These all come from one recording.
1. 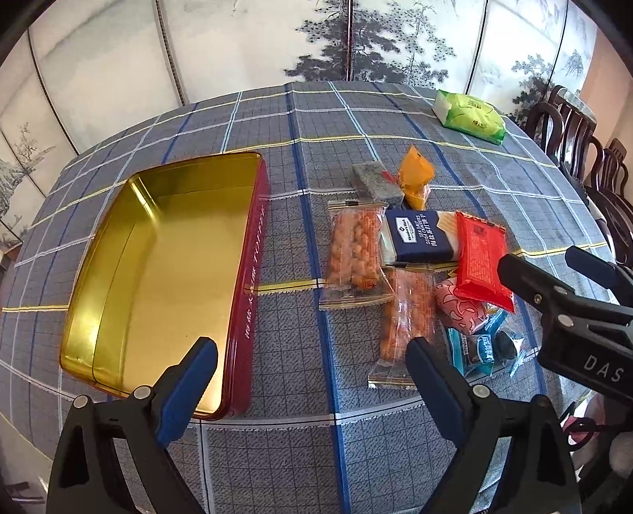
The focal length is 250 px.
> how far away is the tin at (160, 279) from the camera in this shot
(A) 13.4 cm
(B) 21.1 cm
(B) 21.1 cm
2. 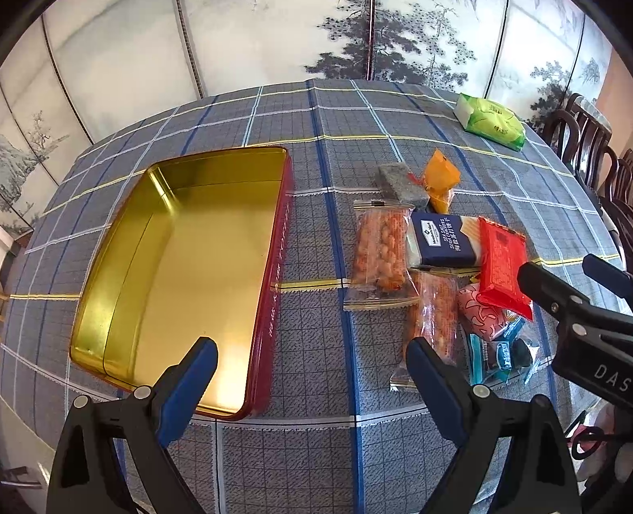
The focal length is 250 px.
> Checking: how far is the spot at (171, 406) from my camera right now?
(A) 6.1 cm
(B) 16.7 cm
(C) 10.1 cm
(A) 6.1 cm
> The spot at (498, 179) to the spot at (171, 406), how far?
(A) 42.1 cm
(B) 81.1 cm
(A) 42.1 cm
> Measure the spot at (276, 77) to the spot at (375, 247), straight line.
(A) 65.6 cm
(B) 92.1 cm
(A) 65.6 cm
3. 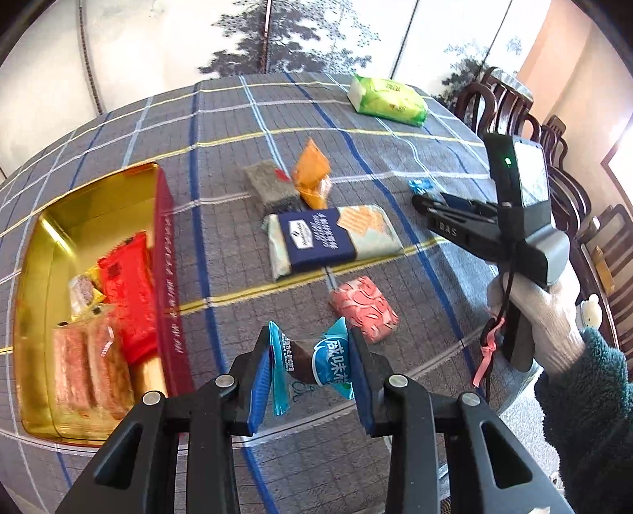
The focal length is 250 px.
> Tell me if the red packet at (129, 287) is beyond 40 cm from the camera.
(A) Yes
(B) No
(B) No
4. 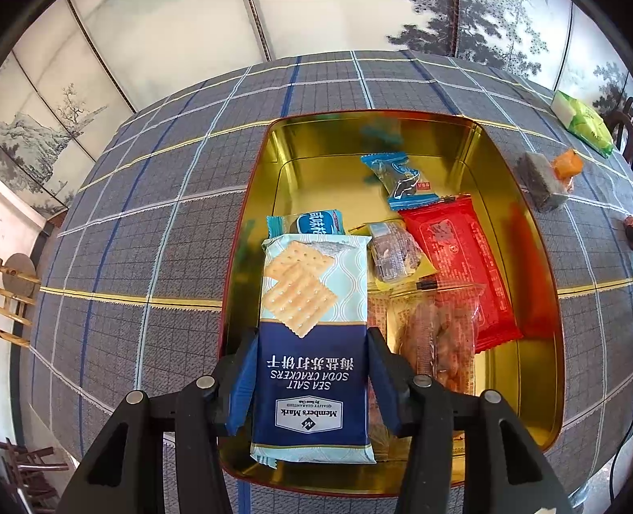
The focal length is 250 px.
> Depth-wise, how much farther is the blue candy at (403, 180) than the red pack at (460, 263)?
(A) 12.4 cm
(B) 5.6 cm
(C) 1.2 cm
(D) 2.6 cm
(D) 2.6 cm
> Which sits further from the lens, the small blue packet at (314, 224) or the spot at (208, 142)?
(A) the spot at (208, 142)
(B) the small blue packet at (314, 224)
(A) the spot at (208, 142)
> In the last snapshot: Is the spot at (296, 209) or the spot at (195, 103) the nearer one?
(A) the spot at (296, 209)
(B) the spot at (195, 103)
(A) the spot at (296, 209)
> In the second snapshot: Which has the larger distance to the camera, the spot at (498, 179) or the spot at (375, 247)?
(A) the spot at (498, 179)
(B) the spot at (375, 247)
(A) the spot at (498, 179)
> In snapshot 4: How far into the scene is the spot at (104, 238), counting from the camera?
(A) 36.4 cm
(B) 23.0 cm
(B) 23.0 cm
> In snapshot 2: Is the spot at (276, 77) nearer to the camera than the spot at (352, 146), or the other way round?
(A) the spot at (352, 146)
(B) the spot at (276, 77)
(A) the spot at (352, 146)
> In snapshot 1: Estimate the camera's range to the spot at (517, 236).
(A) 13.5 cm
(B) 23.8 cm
(B) 23.8 cm
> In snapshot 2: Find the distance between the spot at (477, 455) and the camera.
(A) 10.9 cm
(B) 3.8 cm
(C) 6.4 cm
(B) 3.8 cm
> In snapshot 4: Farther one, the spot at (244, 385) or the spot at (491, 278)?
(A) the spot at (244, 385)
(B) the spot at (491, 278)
(B) the spot at (491, 278)
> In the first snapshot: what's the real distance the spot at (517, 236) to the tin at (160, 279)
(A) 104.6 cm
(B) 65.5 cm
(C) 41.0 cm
(C) 41.0 cm
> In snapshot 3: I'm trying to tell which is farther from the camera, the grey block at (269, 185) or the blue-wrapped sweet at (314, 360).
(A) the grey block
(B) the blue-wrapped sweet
(A) the grey block
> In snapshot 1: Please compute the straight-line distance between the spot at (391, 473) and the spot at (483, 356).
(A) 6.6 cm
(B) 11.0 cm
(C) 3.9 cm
(B) 11.0 cm
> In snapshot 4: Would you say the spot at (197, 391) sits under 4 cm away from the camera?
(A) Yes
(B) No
(B) No
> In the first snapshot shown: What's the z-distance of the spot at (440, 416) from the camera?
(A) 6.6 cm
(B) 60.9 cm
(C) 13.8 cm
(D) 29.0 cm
(A) 6.6 cm
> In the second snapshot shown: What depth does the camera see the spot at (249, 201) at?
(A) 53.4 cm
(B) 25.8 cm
(B) 25.8 cm
